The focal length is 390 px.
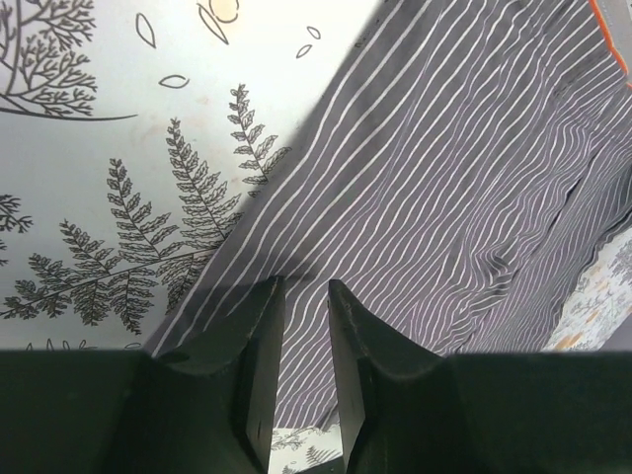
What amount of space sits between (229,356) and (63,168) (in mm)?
62

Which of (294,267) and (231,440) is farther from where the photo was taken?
(294,267)

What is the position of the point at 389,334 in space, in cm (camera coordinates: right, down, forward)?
(1.9, 2.2, 9.0)

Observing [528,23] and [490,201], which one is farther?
[490,201]

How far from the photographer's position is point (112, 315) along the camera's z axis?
0.121 metres

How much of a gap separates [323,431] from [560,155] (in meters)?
0.213

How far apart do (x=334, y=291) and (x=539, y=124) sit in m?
0.137

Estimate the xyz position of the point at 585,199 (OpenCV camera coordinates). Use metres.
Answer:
(0.187, -0.028, 0.259)

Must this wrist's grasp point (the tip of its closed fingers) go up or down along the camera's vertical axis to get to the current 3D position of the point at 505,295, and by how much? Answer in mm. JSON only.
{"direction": "down", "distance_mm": 21}

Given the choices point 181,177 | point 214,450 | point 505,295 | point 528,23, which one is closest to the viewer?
point 214,450

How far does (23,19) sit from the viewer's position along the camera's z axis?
0.246 ft

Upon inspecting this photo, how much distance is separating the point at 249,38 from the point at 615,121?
22.9 centimetres

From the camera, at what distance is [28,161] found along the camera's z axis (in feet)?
0.288

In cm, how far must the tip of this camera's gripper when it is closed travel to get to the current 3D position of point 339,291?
2.7

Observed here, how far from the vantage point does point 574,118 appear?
0.198m

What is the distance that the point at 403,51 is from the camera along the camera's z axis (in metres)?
0.123

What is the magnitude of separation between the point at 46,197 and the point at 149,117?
32 millimetres

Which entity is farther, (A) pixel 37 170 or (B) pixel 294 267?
(B) pixel 294 267

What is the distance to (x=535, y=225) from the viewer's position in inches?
9.39

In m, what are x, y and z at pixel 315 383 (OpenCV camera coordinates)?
(0.004, 0.077, 0.207)

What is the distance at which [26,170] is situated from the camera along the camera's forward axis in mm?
89

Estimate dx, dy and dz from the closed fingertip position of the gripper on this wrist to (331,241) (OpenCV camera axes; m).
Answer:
(0.010, -0.018, 0.004)

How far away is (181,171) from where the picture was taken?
10.8cm

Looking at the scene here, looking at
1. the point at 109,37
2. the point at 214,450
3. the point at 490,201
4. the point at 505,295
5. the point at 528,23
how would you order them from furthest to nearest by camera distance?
the point at 505,295 → the point at 490,201 → the point at 528,23 → the point at 109,37 → the point at 214,450

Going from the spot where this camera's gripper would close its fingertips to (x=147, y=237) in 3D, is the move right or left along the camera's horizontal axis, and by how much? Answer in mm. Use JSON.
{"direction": "left", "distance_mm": 46}

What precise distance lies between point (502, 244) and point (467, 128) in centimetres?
9.6

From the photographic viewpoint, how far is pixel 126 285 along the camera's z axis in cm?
11.8
